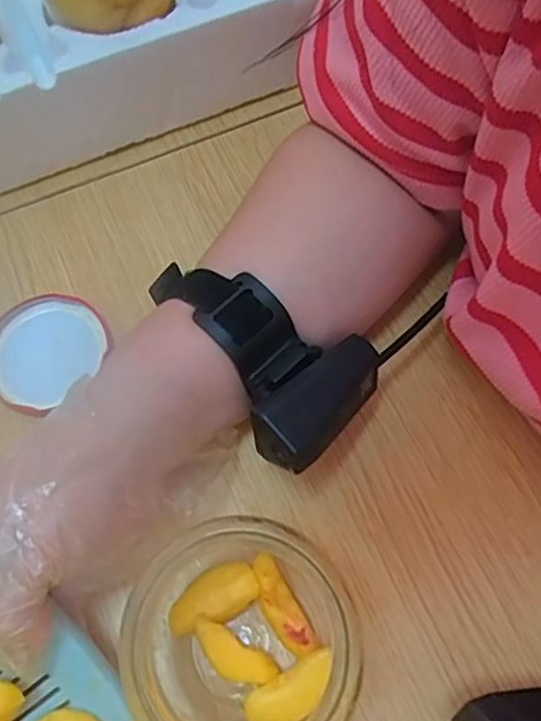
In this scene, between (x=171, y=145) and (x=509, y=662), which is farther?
(x=171, y=145)

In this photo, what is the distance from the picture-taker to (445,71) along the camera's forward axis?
260 millimetres

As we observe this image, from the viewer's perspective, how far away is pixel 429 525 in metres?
0.328

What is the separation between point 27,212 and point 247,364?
0.672 feet

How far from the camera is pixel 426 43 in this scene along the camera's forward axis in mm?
257

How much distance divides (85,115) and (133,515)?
25.6 centimetres

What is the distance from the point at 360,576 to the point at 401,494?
46mm

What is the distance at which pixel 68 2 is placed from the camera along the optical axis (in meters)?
0.362

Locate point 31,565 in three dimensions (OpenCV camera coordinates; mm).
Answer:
(-90, 77, 237)

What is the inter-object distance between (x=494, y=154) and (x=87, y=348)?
9.35 inches

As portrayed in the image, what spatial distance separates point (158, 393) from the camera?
278mm

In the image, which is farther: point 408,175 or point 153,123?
point 153,123

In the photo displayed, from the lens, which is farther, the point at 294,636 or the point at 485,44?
the point at 294,636

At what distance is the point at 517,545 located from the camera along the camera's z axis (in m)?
0.326

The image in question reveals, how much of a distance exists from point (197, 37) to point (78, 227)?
0.447 feet

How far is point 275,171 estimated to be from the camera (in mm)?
343

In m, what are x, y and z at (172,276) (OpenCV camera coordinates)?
(-0.051, -0.043, 0.327)

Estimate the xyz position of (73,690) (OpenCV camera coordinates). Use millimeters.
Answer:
(-83, 139, 269)

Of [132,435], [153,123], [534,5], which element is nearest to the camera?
[534,5]

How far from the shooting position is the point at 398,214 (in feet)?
1.070

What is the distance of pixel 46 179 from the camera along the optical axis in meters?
0.410

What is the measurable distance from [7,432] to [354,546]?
19.4 cm

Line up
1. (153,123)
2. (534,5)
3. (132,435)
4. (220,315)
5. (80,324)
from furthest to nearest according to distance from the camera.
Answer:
(153,123) → (80,324) → (220,315) → (132,435) → (534,5)
